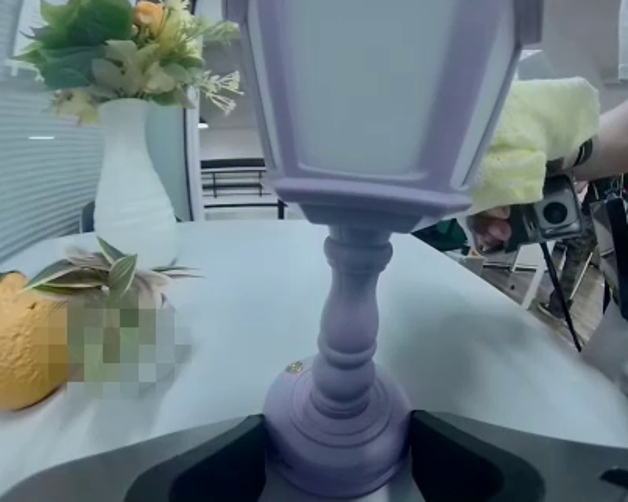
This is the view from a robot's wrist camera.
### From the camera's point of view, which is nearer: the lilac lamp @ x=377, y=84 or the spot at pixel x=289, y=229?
The lilac lamp @ x=377, y=84

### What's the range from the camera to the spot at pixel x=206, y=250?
~35.8 centimetres

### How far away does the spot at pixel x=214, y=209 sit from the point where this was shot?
~232.6 centimetres

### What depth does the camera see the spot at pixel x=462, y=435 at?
~4.8 centimetres

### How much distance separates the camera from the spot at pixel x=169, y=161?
~169.4 centimetres

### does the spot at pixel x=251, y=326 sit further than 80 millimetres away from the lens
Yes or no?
Yes

